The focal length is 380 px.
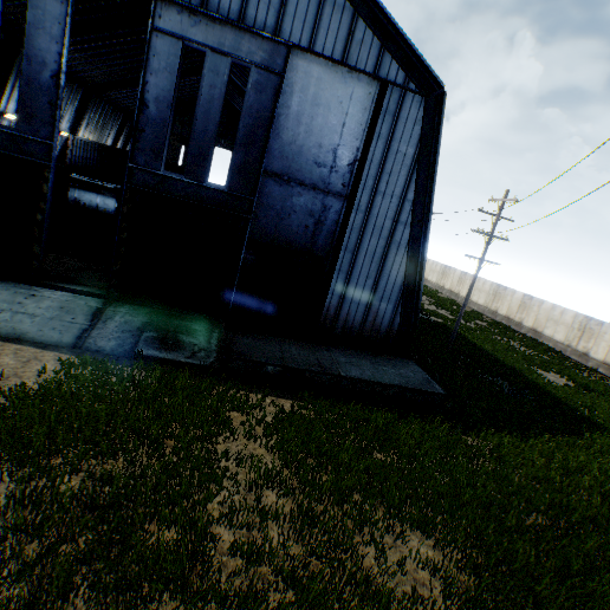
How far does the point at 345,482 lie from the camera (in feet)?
28.4

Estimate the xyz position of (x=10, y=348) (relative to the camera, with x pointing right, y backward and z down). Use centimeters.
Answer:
(-835, -1086, 121)

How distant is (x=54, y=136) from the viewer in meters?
12.7

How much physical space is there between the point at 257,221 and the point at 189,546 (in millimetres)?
11089

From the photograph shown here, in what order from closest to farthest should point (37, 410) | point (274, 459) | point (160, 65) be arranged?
point (37, 410) < point (274, 459) < point (160, 65)

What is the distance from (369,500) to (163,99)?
45.3 ft

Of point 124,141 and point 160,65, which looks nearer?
point 160,65

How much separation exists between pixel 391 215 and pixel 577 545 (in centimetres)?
1183

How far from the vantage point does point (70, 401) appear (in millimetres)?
8947

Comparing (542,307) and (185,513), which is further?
(542,307)

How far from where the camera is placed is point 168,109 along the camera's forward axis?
1309 centimetres

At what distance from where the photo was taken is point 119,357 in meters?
12.0

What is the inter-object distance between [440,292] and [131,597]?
4935cm

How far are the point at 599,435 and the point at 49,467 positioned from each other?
1914 cm

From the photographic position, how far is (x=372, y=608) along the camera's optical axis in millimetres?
6060

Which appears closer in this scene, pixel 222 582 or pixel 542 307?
pixel 222 582

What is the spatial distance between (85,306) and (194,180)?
593 centimetres

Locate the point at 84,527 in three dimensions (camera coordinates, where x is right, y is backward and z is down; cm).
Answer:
(-351, -616, 354)

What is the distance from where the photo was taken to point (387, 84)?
13967 mm

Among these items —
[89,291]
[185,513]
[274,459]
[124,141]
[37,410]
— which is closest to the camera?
[185,513]

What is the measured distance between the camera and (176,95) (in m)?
13.0

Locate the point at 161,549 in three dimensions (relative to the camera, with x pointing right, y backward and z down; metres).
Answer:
(-2.20, -5.93, 3.74)

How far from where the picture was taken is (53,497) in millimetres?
6428
